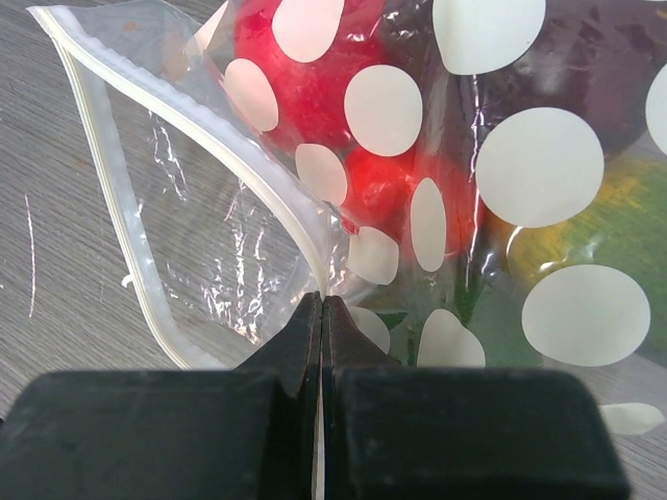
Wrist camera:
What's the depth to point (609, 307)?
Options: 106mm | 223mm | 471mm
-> 106mm
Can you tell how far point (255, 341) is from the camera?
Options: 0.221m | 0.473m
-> 0.221m
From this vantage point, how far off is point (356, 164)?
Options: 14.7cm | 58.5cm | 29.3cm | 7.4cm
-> 14.7cm
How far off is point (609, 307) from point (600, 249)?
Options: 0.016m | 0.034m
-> 0.016m
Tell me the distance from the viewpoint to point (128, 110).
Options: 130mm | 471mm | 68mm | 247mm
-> 247mm
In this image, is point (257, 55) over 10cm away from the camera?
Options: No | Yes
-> Yes
